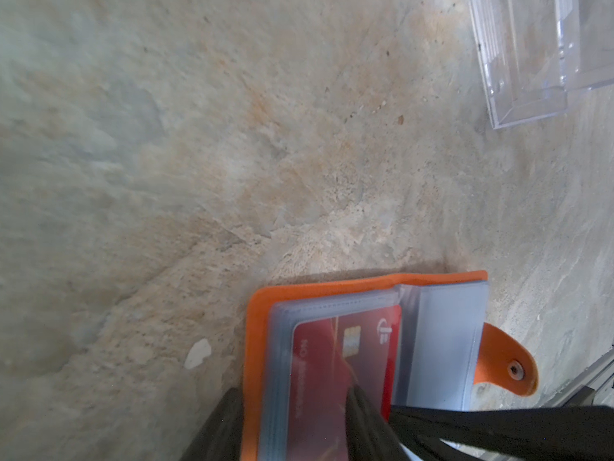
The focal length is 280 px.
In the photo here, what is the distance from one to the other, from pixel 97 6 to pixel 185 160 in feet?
0.12

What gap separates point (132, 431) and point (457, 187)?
0.17 m

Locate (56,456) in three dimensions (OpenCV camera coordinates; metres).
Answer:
(-0.065, 0.055, 0.066)

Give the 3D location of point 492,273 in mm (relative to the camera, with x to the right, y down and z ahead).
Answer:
(128, 29, 198)

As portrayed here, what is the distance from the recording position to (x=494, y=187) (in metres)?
0.18

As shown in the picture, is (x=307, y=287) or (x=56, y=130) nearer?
(x=56, y=130)

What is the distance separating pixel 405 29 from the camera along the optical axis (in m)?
0.12

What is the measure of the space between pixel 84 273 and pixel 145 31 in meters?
0.06

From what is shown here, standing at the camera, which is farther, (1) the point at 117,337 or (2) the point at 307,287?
(2) the point at 307,287

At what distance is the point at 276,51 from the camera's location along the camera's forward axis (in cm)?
9.0

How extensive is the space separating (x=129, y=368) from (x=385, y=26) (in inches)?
5.67

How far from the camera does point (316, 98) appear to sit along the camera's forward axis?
0.329 feet

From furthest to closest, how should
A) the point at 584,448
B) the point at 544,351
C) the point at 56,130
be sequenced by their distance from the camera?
the point at 544,351
the point at 584,448
the point at 56,130

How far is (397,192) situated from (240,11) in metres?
0.09

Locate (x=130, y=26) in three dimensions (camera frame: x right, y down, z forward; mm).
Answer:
(-43, -47, 68)

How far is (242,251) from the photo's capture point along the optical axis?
0.09m

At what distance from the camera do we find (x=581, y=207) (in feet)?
0.95

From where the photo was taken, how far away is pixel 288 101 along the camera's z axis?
9.4 centimetres

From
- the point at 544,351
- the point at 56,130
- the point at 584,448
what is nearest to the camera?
the point at 56,130

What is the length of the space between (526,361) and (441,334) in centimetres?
5.6

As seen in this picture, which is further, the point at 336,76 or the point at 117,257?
the point at 336,76

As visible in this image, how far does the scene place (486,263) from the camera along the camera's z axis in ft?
0.63

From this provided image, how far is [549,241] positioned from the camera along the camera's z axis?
0.26 metres
